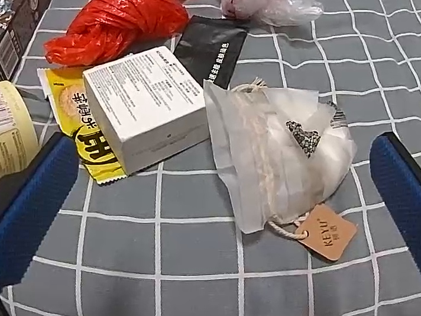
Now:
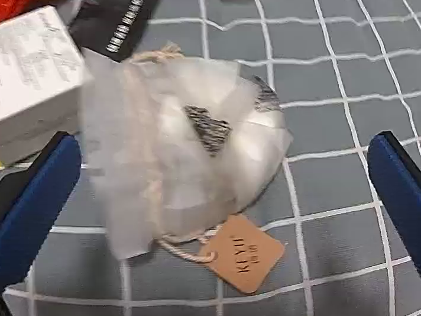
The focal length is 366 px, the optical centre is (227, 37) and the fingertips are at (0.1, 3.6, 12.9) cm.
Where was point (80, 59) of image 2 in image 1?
[199, 87]
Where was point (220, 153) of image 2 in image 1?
[313, 154]
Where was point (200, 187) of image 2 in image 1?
[299, 179]
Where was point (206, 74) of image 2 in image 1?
[294, 100]
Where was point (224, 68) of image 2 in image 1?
[307, 96]
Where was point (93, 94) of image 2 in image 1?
[215, 113]
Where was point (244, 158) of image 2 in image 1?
[328, 159]
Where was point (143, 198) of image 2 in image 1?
[262, 187]
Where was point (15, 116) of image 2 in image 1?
[152, 130]
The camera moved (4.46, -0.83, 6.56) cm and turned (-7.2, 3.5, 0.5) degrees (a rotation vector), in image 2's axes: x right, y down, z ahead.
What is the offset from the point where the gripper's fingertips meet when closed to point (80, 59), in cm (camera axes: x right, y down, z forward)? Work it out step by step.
In image 1: (199, 87)
Lens distortion: too large to triangulate
Depth by eye ~ 18.4 cm
Right of the camera ~ -7.9 cm
Down from the camera ~ 1.2 cm
From the fingertips = (right, down, depth) - fingertips = (-7.9, 1.2, 18.4) - (0.1, 3.6, 12.9) = (-8.0, -2.4, 5.5) cm
Between the fingers? no
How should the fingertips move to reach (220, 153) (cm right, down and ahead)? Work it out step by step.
In image 1: (313, 154)
Lens distortion: too large to triangulate
Depth by eye ~ 16.6 cm
Right of the camera = (x - centre x) * depth / focal length = (220 - 227) * 16.6 / 366 = -0.3 cm
Down from the camera = (y - centre y) * depth / focal length = (153 - 37) * 16.6 / 366 = 5.3 cm
From the fingertips = (right, down, depth) - fingertips = (-0.3, 5.3, 16.6) - (0.1, 3.6, 12.9) = (-0.4, 1.7, 3.7) cm
Between the fingers? no
